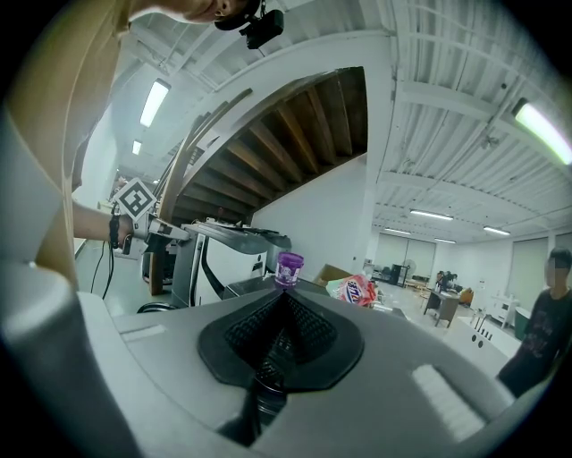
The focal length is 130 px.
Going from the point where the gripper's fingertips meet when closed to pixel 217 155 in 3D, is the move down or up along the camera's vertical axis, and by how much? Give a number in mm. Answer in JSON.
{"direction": "up", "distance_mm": 675}

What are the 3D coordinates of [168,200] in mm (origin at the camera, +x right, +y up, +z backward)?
(-1352, 252, -1236)

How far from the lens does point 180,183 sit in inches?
51.63

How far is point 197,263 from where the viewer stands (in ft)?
2.639

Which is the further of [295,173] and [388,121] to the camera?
[295,173]

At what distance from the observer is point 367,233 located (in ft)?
7.139

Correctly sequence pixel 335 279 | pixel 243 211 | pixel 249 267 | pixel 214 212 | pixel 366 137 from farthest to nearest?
pixel 243 211 → pixel 214 212 → pixel 366 137 → pixel 335 279 → pixel 249 267

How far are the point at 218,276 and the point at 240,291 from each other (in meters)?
0.317

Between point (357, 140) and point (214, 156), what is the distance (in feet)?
5.683

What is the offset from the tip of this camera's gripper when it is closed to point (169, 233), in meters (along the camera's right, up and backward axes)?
(-0.261, 0.030, -0.143)

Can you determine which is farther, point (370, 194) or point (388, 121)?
point (370, 194)

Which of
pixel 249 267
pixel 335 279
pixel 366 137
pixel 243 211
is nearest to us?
pixel 249 267

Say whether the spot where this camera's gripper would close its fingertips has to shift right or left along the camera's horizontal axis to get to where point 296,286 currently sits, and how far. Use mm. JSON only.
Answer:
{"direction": "right", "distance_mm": 63}

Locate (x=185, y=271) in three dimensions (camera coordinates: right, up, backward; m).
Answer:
(-0.753, -0.360, -0.831)

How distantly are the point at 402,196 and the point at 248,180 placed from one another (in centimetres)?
336.8

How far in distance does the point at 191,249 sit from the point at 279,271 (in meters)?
0.645

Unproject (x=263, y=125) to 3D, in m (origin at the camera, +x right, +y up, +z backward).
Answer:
(-0.218, 0.888, -1.067)

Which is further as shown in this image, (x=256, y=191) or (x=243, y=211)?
(x=243, y=211)

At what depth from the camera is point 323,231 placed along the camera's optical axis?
181.8 centimetres

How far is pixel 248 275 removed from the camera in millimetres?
877

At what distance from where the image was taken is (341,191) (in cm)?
177.1

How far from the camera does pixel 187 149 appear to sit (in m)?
1.266

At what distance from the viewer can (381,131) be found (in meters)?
1.063

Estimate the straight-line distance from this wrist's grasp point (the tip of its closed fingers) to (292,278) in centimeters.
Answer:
72.7

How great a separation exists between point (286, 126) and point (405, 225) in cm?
549.6

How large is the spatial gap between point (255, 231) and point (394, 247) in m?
6.284

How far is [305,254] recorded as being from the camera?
188.9cm
